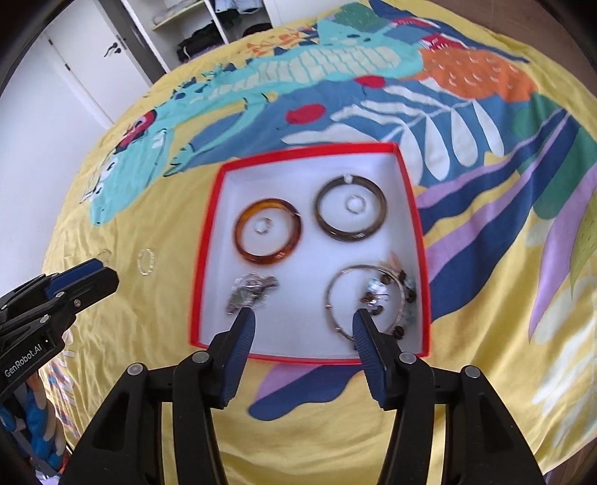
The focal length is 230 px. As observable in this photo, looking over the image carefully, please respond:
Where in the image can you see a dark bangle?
(351,209)

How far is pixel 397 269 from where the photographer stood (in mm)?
195

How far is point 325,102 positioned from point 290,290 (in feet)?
0.94

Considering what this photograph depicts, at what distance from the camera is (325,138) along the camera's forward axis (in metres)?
0.25

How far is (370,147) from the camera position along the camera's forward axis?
0.707 feet

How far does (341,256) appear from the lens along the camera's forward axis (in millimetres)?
215

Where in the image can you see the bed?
(513, 363)

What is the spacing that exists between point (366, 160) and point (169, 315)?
0.962 ft

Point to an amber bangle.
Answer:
(268, 236)

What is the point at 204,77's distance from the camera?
504mm

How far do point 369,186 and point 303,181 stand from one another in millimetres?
75

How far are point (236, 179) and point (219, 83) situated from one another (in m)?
0.41

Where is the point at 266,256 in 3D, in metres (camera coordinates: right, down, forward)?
(-0.036, 0.001, 0.224)

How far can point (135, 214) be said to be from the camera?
315mm

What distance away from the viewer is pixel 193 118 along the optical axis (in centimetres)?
39.1

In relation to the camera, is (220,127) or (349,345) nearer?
(349,345)

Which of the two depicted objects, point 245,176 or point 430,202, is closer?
point 430,202

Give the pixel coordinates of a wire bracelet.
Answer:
[328, 299]

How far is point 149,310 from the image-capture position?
25.1 centimetres

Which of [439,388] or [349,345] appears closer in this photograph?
[439,388]

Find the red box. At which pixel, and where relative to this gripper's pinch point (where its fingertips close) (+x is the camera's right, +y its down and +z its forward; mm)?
(209,239), offset (-100, -53, 97)

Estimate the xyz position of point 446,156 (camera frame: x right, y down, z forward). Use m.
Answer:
(0.171, -0.118, 0.218)
